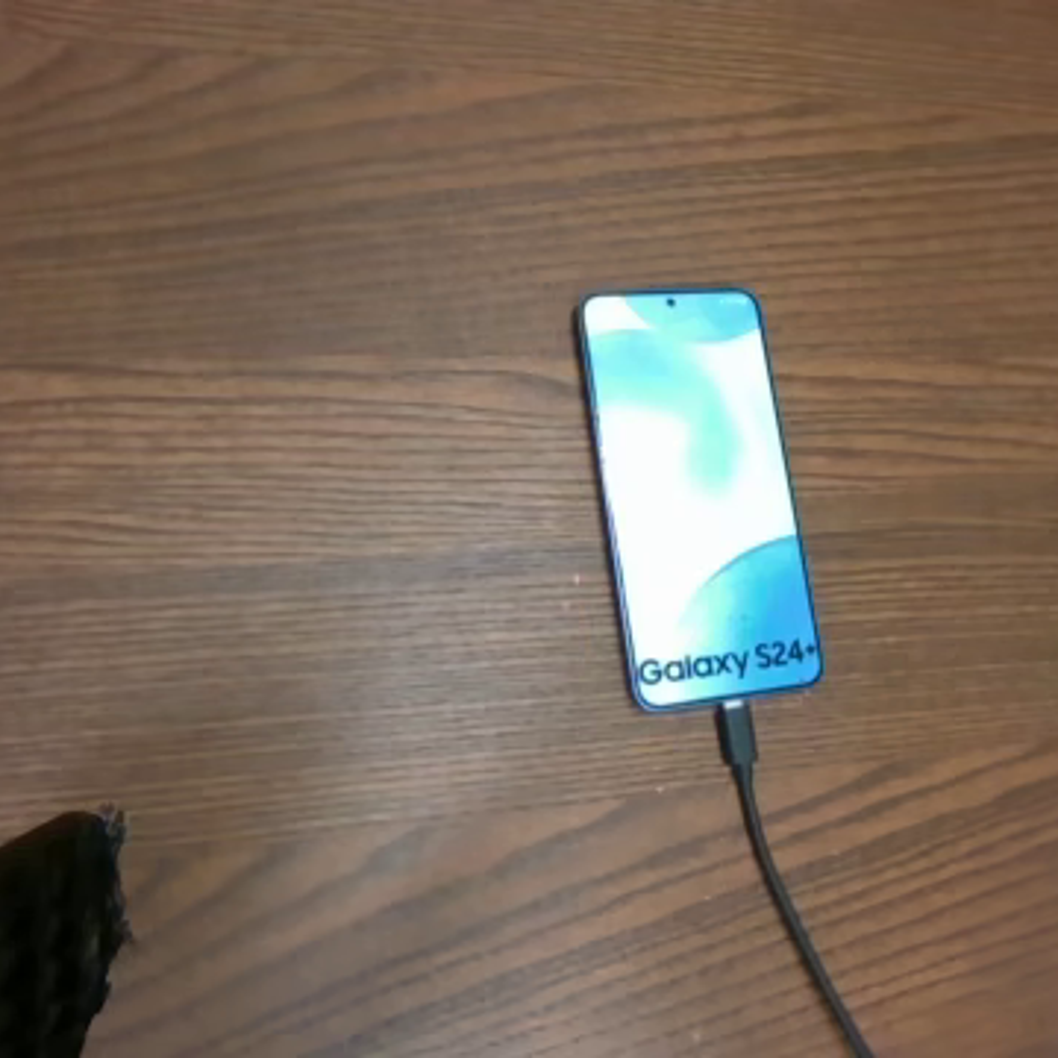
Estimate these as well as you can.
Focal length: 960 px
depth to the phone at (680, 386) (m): 0.366
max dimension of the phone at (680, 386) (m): 0.156
